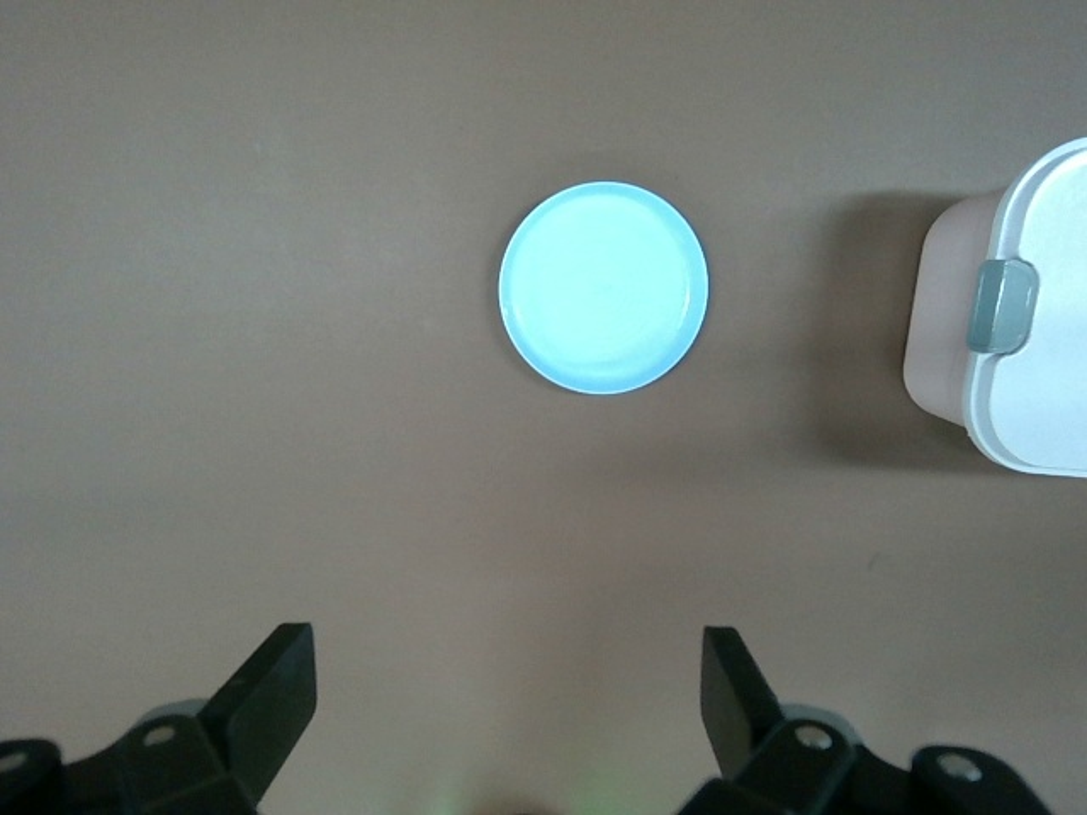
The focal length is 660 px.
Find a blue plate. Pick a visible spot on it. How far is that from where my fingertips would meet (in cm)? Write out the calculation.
Where the fingertips would meet: at (507, 663), depth ≈ 16.4 cm
Blue plate: at (602, 281), depth ≈ 59.5 cm
Ahead = object depth - fingertip depth = 59.5 - 16.4 = 43.1 cm
Right of the fingertips ≈ 5.8 cm
Down from the fingertips ≈ -18.3 cm
Total distance = √(ahead² + right² + down²) = √(43.1² + 5.8² + (-18.3)²) = 47.2 cm
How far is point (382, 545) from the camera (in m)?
0.640
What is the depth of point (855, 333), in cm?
61.4
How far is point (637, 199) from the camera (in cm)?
57.3
